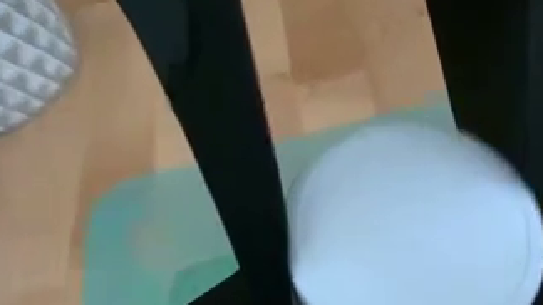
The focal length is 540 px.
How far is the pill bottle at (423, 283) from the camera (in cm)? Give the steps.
True size ≈ 3.9 cm
Opposite edges: (294, 287), (542, 281)
Apparent size = √((542 - 294)² + (287 - 281)²) = 248 px
Distance = focal length × true size / apparent size = 540 × 3.9 / 248 = 8.5 cm
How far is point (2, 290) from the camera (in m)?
0.300
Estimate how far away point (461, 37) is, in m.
0.102
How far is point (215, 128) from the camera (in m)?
0.081
